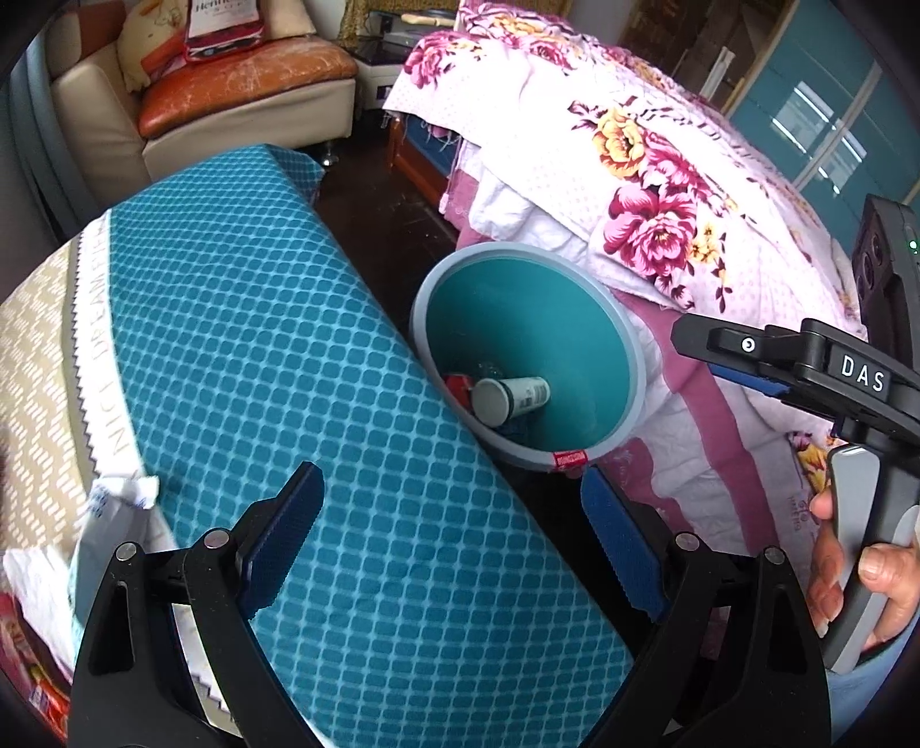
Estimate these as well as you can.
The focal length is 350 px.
How about the white paper cup, does it exceed 3cm across?
(A) No
(B) Yes
B
